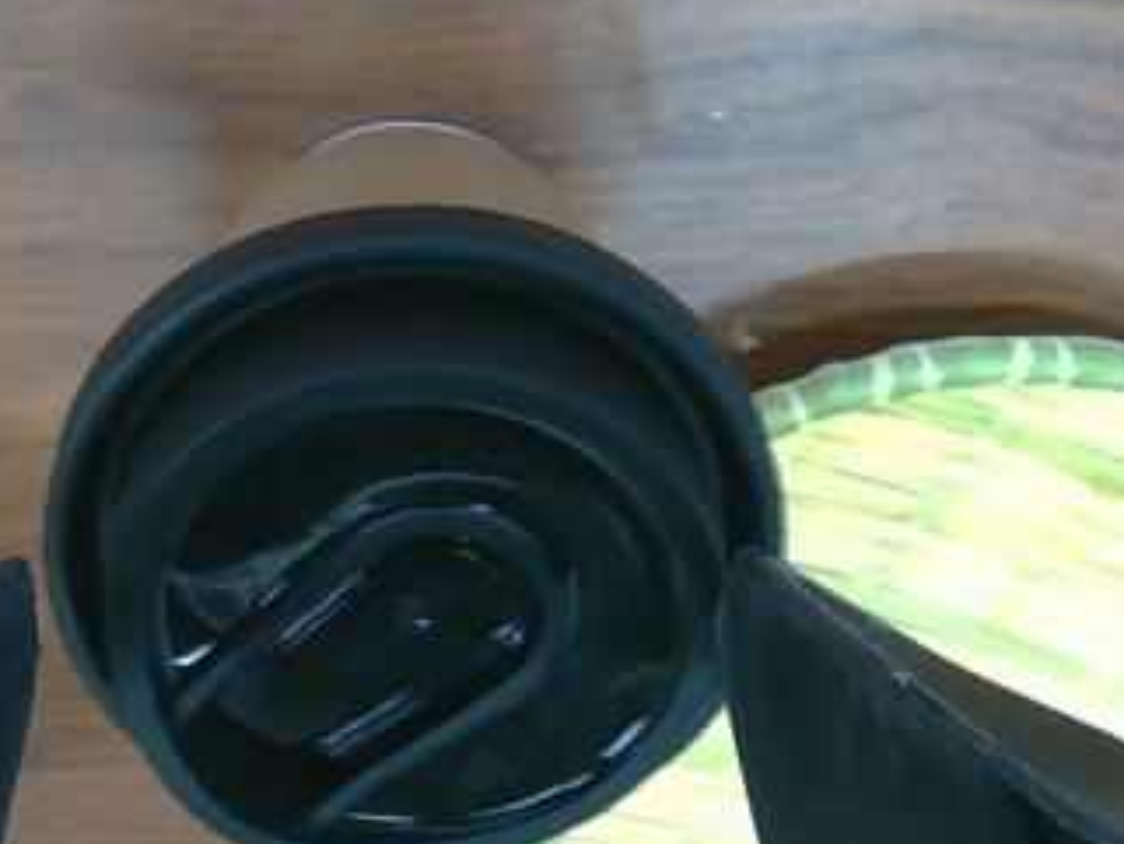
Prompt: Can the hand, opened 10 cm, get around the black lid?
Response: Yes.

